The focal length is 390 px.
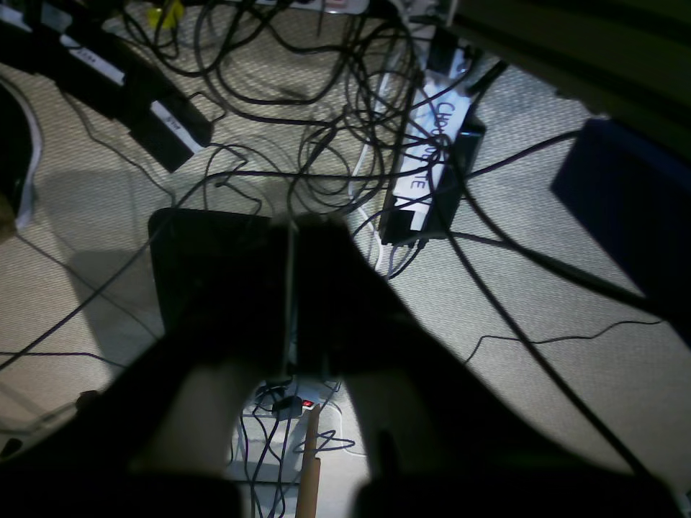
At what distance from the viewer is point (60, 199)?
713 millimetres

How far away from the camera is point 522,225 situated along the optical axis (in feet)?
2.61

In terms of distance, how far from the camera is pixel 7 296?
33.15 inches

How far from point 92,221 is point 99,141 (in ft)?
0.58

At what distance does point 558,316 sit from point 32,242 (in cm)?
117.1

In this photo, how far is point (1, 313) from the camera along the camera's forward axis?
871mm

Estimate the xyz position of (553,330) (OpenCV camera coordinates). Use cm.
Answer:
(48.4, 16.9, 96.3)

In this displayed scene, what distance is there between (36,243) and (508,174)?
953 millimetres

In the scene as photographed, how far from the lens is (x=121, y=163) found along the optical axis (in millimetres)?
681

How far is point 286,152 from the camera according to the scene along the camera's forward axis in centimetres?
67.1

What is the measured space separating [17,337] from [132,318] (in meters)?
0.34

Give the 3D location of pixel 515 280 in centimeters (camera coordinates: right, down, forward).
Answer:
(36.2, 4.8, 88.1)

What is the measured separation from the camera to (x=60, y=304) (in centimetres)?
86.1

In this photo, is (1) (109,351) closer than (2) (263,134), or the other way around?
(2) (263,134)

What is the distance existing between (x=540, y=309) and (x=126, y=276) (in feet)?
3.06

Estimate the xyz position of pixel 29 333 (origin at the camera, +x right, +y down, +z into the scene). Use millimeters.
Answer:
(-801, 189, 910)

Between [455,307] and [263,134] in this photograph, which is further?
[455,307]

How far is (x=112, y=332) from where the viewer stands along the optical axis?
0.92m

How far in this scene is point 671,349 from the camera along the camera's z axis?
1.02 m

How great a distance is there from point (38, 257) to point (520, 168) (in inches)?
38.86
